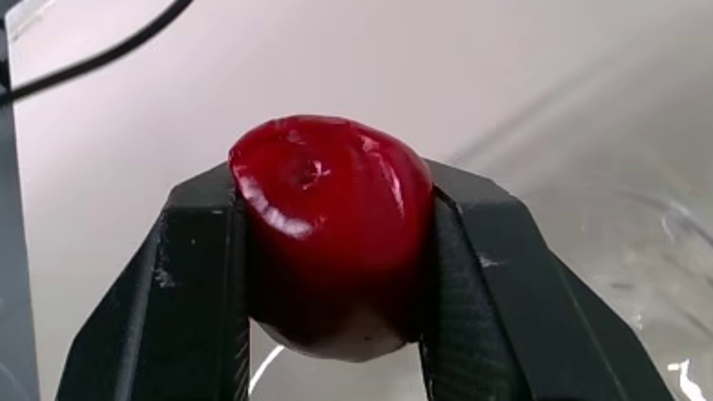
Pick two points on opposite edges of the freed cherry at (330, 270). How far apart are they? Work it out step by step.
Real size ≈ 2.8 cm
Opposite edges: (330, 117), (330, 358)
Size in pixels = 358 - 117 = 241 px
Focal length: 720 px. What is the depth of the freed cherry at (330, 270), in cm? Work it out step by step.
Distance = focal length × real size / size in pixels = 720 × 2.8 / 241 = 8.4 cm
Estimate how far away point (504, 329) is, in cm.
6.1
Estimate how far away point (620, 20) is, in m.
0.324
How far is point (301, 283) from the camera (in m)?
0.077
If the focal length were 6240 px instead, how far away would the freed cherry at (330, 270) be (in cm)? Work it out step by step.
Distance = focal length × real size / size in pixels = 6240 × 2.8 / 241 = 72.5 cm
